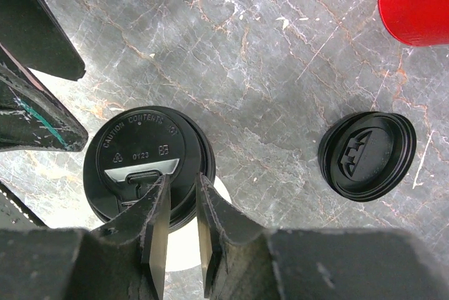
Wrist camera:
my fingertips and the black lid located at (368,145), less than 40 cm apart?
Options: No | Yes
Yes
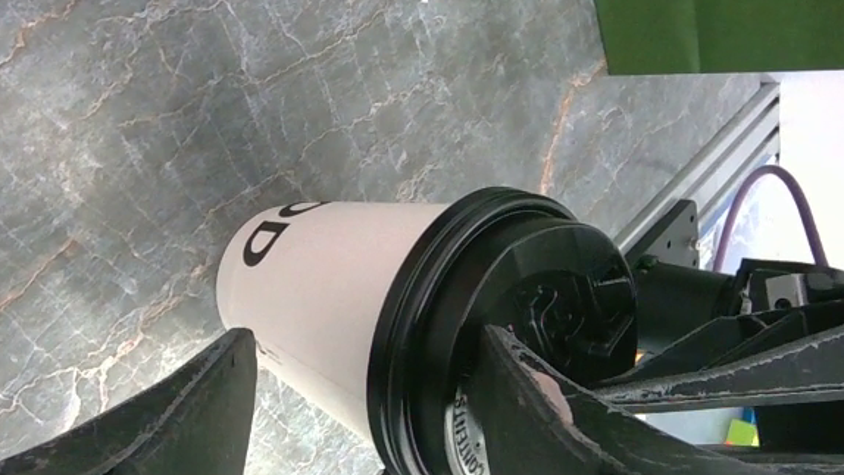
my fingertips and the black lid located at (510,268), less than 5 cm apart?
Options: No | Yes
Yes
